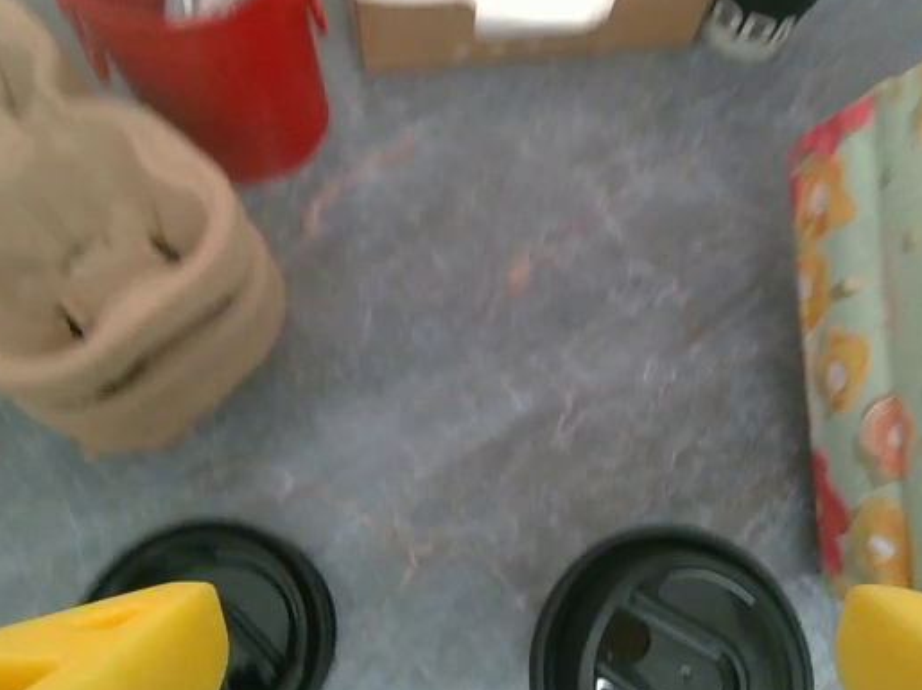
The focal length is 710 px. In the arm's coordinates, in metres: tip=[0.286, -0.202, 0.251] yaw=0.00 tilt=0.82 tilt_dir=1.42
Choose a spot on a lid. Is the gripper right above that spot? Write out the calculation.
Lid: at (669, 667)
Spot straight below the gripper: (454, 617)
Offset right in the picture ≈ 0.059 m
Offset up in the picture ≈ -0.014 m
Picture right, in the arm's axes = (cos(yaw), sin(yaw)) = (cos(0.00), sin(0.00)) = (1.000, 0.000)
Picture up, in the arm's axes = (-sin(yaw), cos(yaw)) = (0.000, 1.000)
Move = offset right × picture right + offset up × picture up = 0.059 × (1.000, 0.000) + (-0.014) × (0.000, 1.000) = (0.059, -0.014) m
New position = tip + move = (0.286, -0.202) + (0.059, -0.014) = (0.345, -0.216) m
Length of the move = √(0.059² + (-0.014)²) = 0.061 m
Lined up (within 0.02 m)? 0.061 ≥ 0.02, so no
